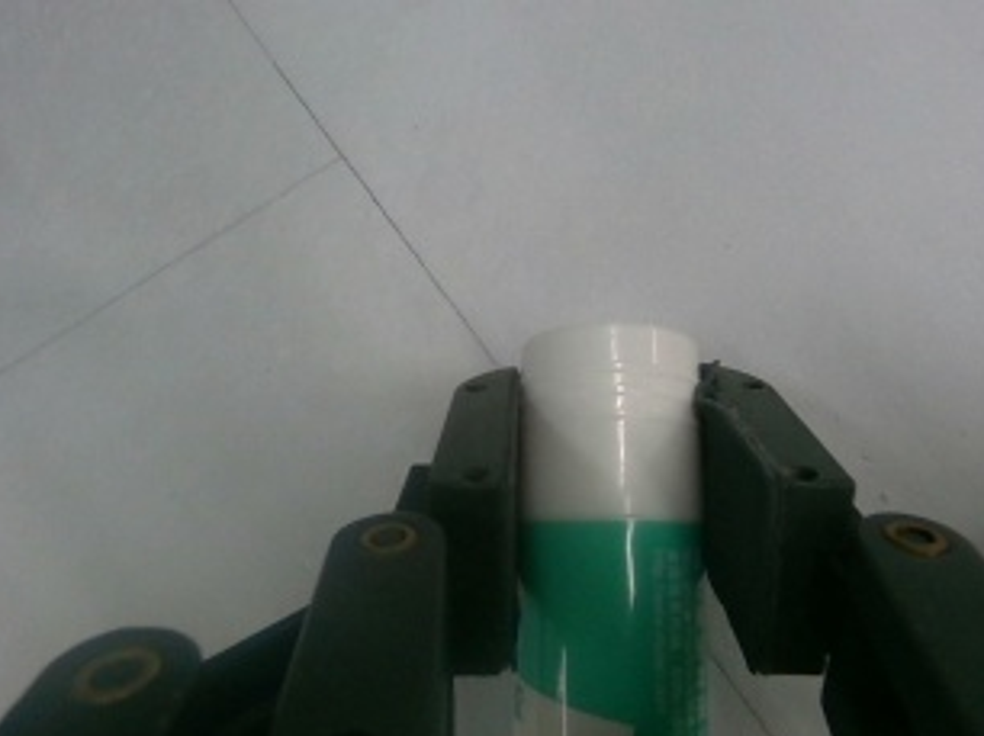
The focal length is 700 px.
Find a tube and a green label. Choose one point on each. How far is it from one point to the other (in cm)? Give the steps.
Tube: pixel (609, 708), depth ~ 7.3 cm
Green label: pixel (609, 634), depth ~ 7.5 cm
Difference in the image plane ~ 0.7 cm
Depth difference = 7.5 - 7.3 = 0.2 cm
Straight-line distance = sqrt(difference in the image plane**2 + depth difference**2) = sqrt(0.7**2 + 0.2**2) = 0.7 cm
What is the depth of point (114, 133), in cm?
12.5
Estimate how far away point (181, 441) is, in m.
0.113
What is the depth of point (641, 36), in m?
0.129
